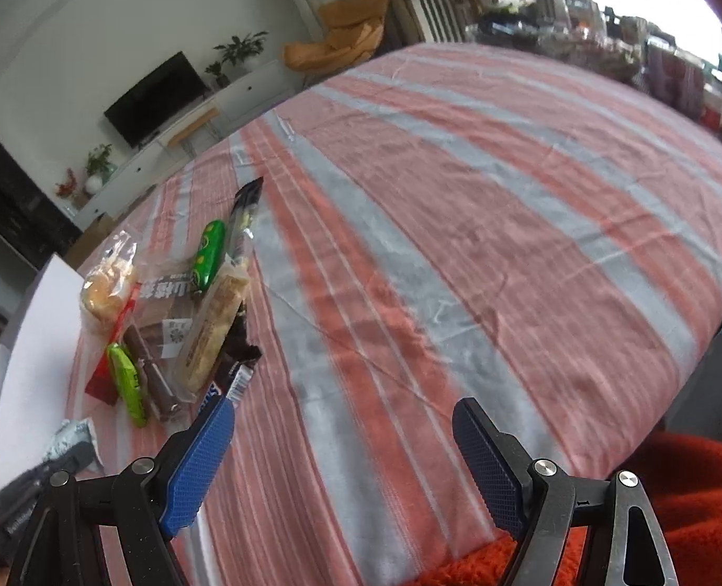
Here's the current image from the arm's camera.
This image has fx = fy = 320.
> how far past pixel 226,176 is pixel 367,76, depth-wise
[centimeters] Format: JSON
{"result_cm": 7.7}
> Distance of pixel 143,168 from the lens, in centimeters? Format: JSON
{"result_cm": 220.7}
> Quick one: depth of pixel 368,206, in centimeters? Format: JSON
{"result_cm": 25.2}
> What is the distance between the camera and pixel 163,102, in centimeters? Format: JSON
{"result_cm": 204.5}
> Of pixel 273,426 and pixel 436,535, which is a longer way from the camera? Format: JSON
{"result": "pixel 273,426"}
